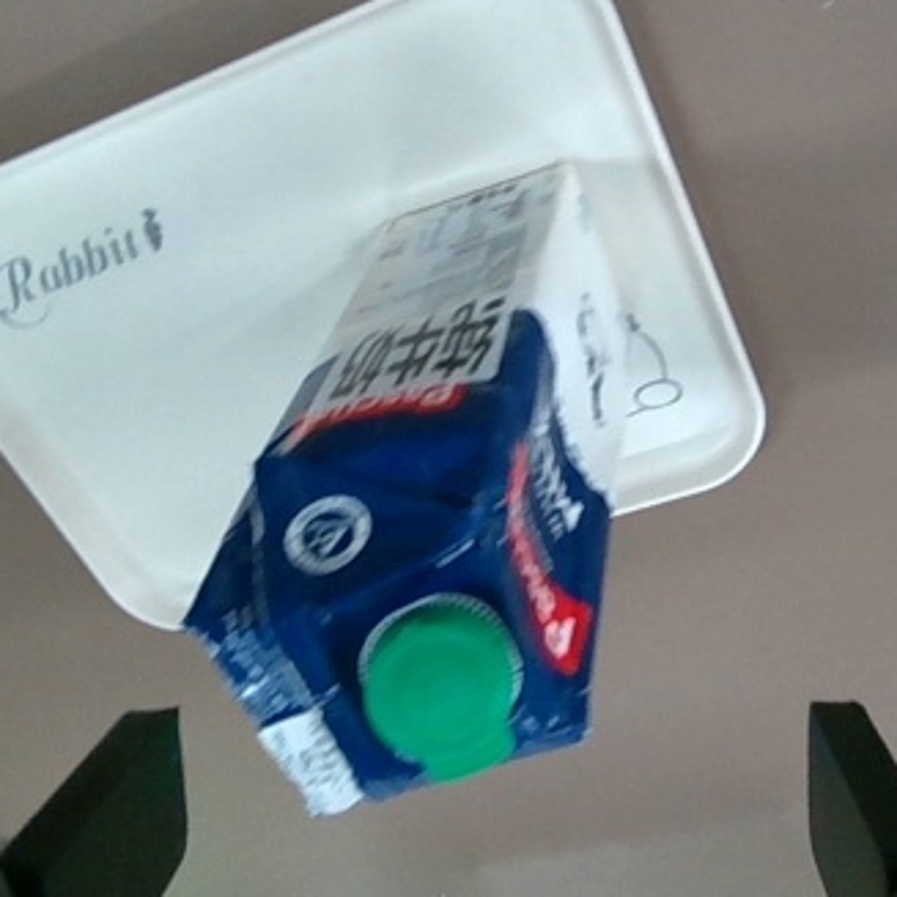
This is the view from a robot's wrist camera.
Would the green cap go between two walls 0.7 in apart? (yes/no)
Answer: no
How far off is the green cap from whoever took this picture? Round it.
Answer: As far as I can tell, the green cap is 8 in from the camera.
